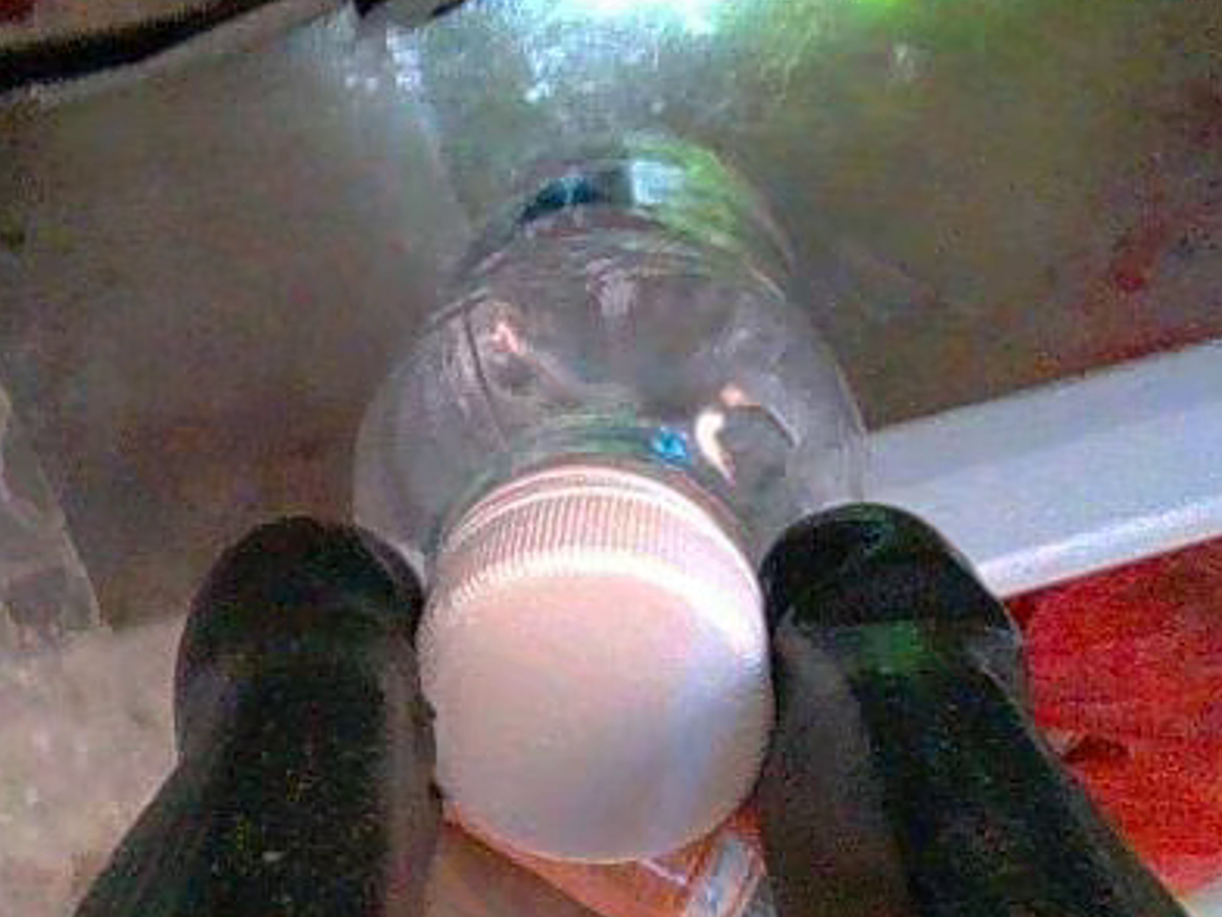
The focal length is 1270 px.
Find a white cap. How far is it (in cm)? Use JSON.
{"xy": [593, 647], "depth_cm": 8.8}
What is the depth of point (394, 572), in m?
0.09
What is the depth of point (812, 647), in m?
0.09
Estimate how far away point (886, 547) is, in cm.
9.0
